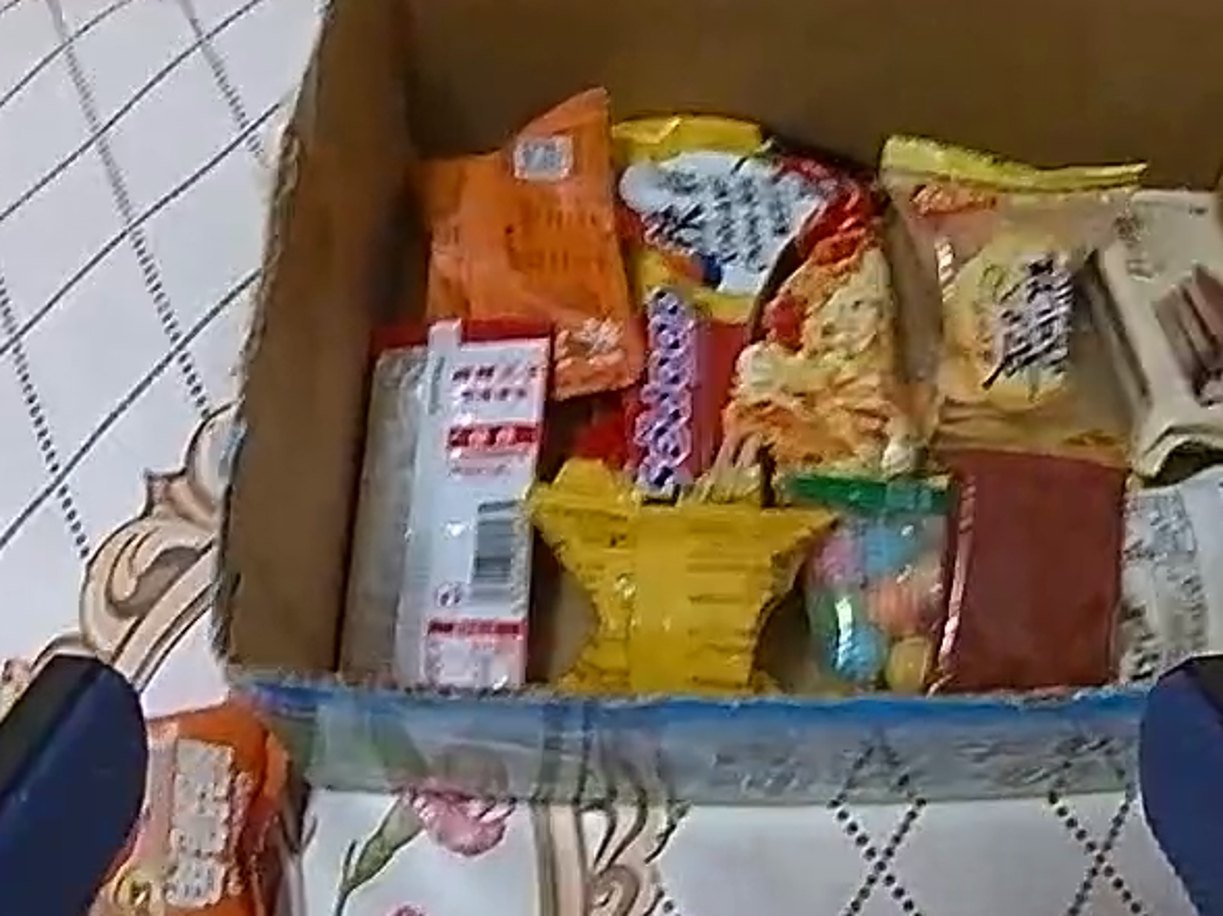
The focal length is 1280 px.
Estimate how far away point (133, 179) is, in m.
0.488
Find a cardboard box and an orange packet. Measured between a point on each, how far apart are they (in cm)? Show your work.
Cardboard box: at (447, 36), depth ≈ 44.5 cm
Orange packet: at (528, 244), depth ≈ 42.0 cm
Offset across the image ≈ 8.1 cm
Depth offset = 44.5 − 42.0 = 2.5 cm
Total distance = √(offset across the image² + depth offset²) = √(8.1² + 2.5²) = 8.5 cm
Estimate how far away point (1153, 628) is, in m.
0.348
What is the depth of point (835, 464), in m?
0.390
